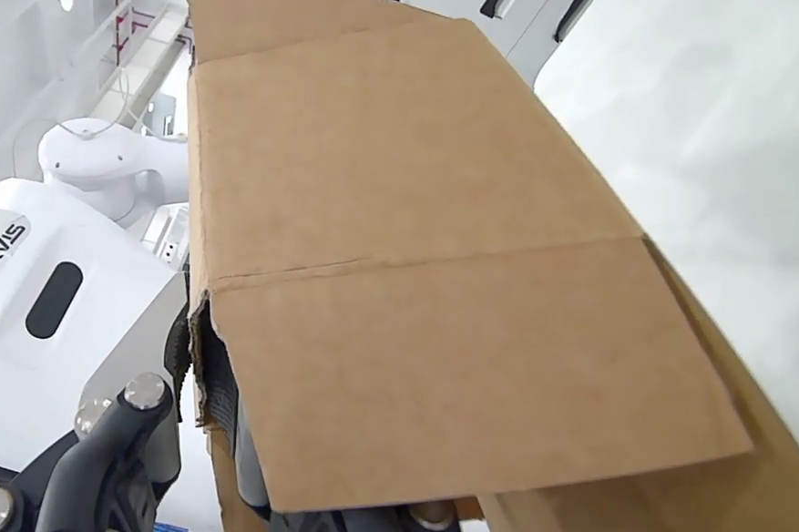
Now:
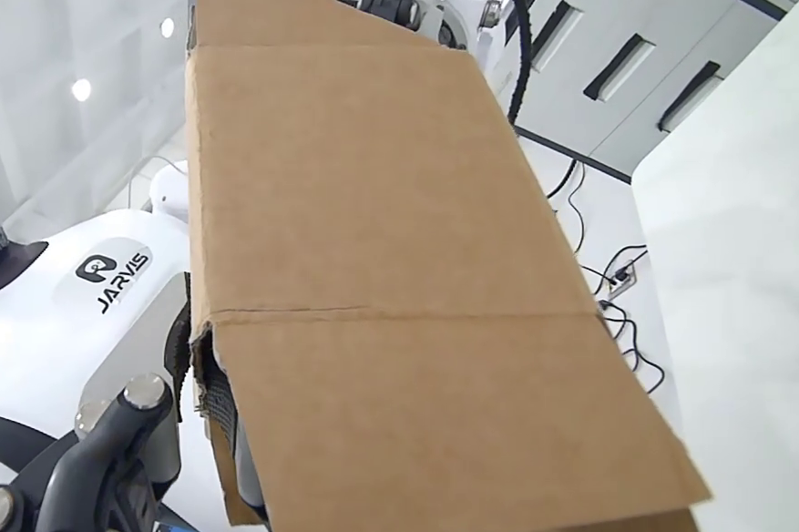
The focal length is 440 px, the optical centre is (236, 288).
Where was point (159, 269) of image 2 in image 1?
[40, 238]
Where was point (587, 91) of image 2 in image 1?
[483, 9]
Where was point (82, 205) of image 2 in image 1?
hidden
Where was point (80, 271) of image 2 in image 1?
out of view
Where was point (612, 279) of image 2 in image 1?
hidden
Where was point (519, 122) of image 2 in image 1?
hidden
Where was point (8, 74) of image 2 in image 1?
out of view
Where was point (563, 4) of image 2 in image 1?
out of view
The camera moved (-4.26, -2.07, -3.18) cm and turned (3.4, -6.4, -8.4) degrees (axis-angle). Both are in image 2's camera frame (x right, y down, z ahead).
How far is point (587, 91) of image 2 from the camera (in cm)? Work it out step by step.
In image 1: (483, 9)
Lens distortion: too large to triangulate
Depth ≈ 70.8 cm
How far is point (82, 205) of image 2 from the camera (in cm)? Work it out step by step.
In image 1: hidden, so can't triangulate
Depth ≈ 538.2 cm
